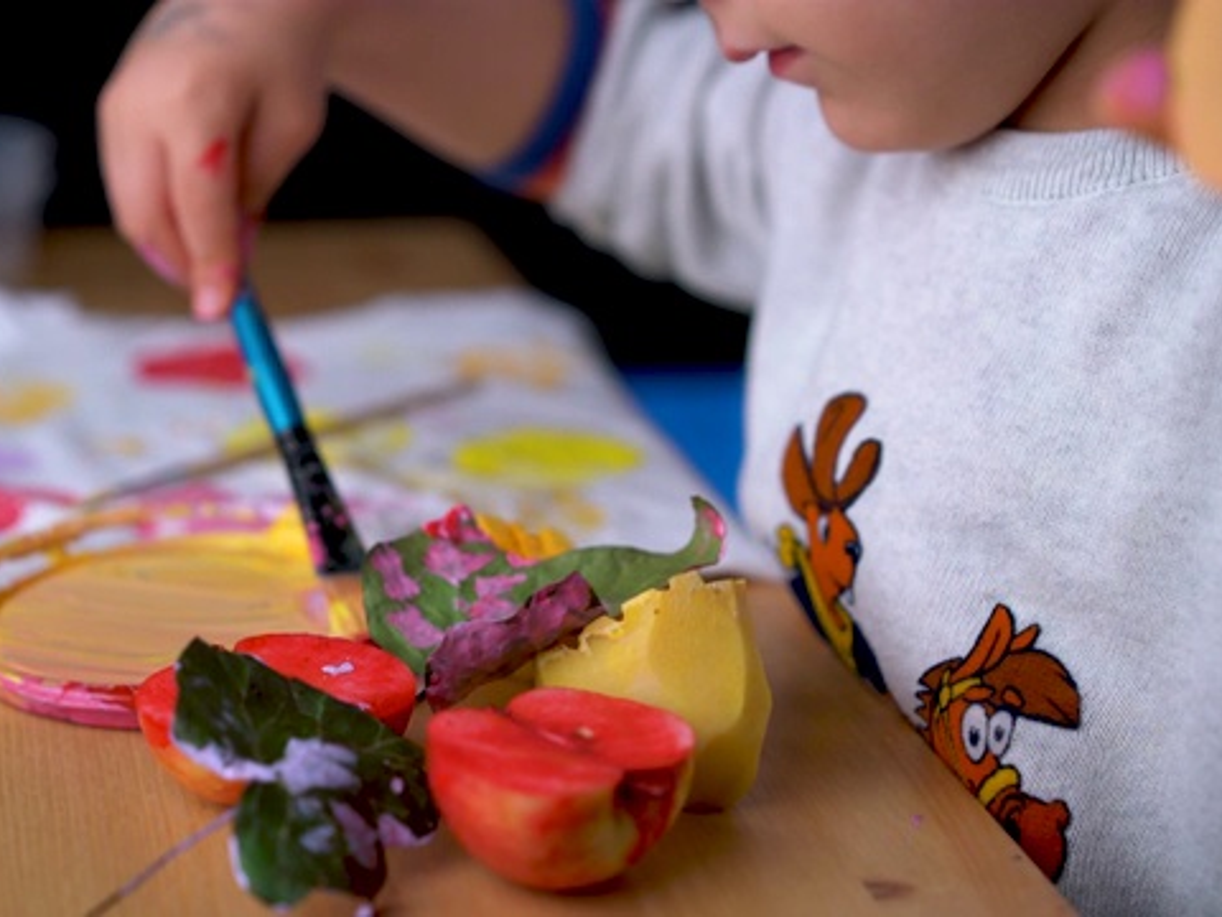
Q: How far off is the white fabric cloth at (156, 398) from whoever took this picture?
Options: 1027 millimeters | 573 millimeters
A: 1027 millimeters
Q: How far off is the red apple half at (291, 661) from whoever took this picture?
Options: 729 millimeters | 1140 millimeters
A: 729 millimeters
Q: How far off is the paintbrush at (271, 447) from whoever took this picture?
Options: 977 millimeters | 10291 millimeters | 4695 millimeters | 2142 millimeters
A: 977 millimeters
Q: Report the longest visible dimension of the red apple half at (291, 661).
Options: 37 millimeters | 70 millimeters | 131 millimeters
A: 70 millimeters
Q: what is distance between the paintbrush at (271, 447) and the white fabric cloth at (156, 398)
Options: 135 millimeters | 36 millimeters | 18 millimeters | 70 millimeters
A: 70 millimeters
